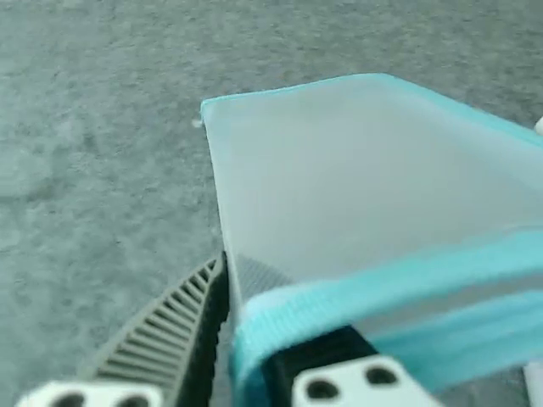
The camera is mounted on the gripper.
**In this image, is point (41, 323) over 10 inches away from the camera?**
Nope

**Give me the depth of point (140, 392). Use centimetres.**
Looks like 7.1 centimetres.

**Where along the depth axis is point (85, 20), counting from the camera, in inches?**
Looks like 14.2 inches.

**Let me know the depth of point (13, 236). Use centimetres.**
22.4 centimetres from the camera.

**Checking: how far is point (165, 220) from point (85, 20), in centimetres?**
Best guess: 25.2 centimetres.

